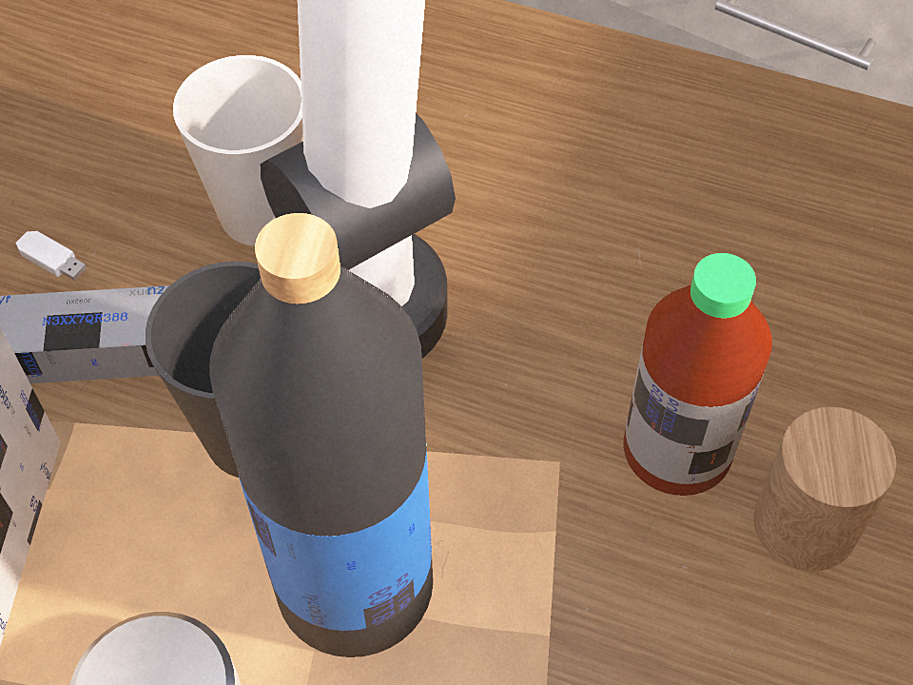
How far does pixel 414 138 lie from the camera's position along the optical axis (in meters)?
0.724

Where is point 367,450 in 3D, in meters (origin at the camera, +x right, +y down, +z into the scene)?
(-0.036, 0.044, 0.545)

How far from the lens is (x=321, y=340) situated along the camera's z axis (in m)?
0.511

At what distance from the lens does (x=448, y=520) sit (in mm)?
774

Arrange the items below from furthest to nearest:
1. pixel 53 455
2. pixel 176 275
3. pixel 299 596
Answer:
pixel 176 275
pixel 53 455
pixel 299 596

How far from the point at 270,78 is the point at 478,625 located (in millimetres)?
358

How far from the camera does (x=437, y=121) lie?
0.941 m

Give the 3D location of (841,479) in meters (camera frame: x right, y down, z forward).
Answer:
(0.199, 0.071, 0.696)

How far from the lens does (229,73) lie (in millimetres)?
837

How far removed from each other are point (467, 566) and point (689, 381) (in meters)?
0.171

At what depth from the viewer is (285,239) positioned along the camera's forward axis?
19.45 inches

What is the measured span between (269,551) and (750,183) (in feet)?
1.450

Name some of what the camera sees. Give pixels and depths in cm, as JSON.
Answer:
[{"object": "bottle", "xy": [697, 379], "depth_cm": 68.1}, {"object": "cylinder", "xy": [824, 487], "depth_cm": 69.4}]

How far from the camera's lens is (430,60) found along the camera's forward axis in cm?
97.3

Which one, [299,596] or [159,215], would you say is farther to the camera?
[159,215]

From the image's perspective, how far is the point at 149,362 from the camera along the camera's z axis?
32.11 inches

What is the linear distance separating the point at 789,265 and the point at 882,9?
498 millimetres

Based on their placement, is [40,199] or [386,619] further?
[40,199]
